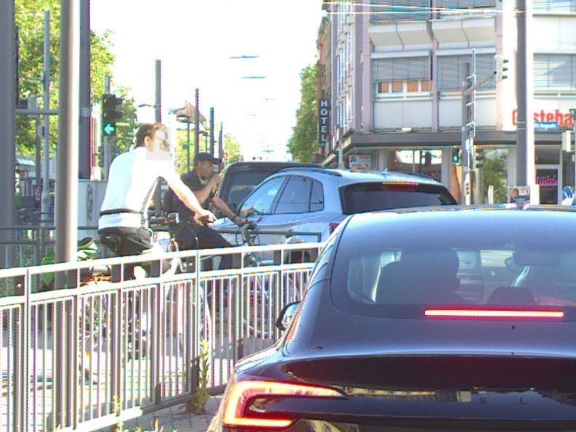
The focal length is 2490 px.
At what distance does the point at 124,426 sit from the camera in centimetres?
1307

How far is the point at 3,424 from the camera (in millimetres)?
11280

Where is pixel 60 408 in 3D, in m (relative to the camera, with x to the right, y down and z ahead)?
(-1.09, 0.92, 12.02)

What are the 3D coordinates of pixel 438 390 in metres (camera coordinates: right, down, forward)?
(0.42, 0.48, 6.86)

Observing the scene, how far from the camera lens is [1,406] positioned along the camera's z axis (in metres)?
11.2

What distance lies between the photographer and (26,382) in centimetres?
1156

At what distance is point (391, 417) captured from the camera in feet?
22.8

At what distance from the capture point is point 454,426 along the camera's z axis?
682cm

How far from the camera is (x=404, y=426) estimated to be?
22.8ft

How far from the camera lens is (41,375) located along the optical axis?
1174 cm

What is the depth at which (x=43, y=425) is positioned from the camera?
38.6 ft

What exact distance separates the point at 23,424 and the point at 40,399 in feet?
1.01

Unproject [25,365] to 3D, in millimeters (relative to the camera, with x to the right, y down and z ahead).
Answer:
(-1206, 686, 11533)
